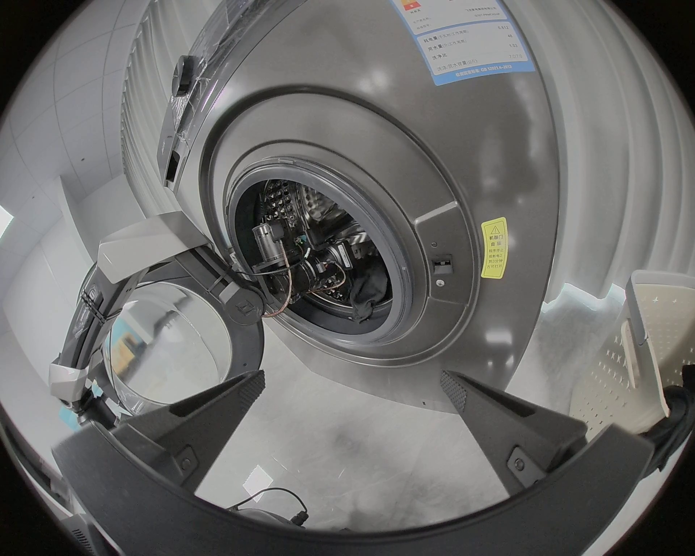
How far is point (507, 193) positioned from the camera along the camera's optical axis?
9.6 centimetres

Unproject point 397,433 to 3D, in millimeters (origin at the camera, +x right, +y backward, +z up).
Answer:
(131, -405, -417)

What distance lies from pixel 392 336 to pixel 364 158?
23.5cm

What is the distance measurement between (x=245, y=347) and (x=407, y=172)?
44.1cm

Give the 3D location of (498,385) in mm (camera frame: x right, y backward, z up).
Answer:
(243, -225, -174)

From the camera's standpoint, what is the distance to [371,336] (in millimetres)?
301

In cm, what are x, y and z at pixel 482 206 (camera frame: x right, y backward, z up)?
(9.5, -11.1, 5.0)

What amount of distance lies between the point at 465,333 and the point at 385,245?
141 mm

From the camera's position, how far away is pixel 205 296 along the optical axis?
32.4 centimetres

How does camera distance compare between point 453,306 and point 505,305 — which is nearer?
point 505,305

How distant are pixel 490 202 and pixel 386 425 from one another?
56.6 cm

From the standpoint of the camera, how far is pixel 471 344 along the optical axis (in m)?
0.20

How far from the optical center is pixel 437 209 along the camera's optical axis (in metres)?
0.13

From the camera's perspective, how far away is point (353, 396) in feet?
1.79

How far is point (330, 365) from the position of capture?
49.5 centimetres

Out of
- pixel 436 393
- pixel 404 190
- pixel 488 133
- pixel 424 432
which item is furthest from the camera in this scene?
pixel 424 432

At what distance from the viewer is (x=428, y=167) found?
0.12 metres

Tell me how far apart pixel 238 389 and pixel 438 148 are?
0.18 metres

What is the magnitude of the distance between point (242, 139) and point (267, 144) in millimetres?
41

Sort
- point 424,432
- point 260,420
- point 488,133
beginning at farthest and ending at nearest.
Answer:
1. point 260,420
2. point 424,432
3. point 488,133

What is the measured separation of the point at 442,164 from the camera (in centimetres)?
10.8

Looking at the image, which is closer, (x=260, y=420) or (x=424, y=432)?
(x=424, y=432)

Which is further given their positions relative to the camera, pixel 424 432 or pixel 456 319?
pixel 424 432
